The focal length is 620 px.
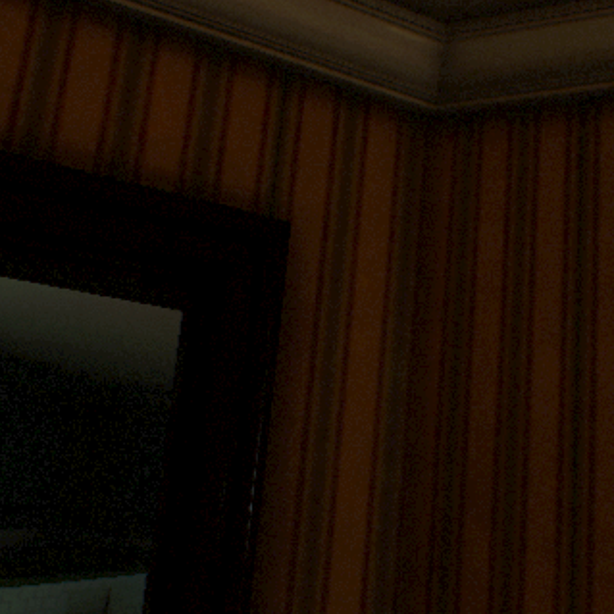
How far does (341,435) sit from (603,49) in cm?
130

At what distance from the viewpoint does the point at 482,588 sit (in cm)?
150

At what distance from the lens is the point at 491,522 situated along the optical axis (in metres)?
1.55

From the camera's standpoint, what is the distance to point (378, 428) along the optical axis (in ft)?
5.49

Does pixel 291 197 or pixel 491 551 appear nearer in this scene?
pixel 491 551

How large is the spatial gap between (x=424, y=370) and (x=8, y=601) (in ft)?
18.1

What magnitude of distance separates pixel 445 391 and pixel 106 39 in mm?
1293

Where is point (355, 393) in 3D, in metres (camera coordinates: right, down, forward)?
(0.13, 0.25, 1.68)

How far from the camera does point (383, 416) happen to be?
169 cm

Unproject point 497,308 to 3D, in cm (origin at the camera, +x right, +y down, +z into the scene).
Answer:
(54, 2, 175)

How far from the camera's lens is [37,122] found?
161 centimetres

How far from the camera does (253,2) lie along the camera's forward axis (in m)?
1.84

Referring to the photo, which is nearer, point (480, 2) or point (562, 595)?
point (562, 595)

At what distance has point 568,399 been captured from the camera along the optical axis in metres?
1.59

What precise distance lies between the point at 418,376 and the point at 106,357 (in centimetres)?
565

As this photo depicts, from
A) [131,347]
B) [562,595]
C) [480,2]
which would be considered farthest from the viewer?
[131,347]

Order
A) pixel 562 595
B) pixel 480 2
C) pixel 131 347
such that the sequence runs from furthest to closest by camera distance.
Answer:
pixel 131 347, pixel 480 2, pixel 562 595

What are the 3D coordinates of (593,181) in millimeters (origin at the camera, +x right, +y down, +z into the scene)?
(800, -328, 1781)

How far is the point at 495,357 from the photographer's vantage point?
5.57ft

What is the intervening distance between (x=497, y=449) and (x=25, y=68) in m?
1.54

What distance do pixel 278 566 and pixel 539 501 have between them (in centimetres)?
70

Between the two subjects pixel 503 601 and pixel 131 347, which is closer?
pixel 503 601

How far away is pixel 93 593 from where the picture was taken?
653cm
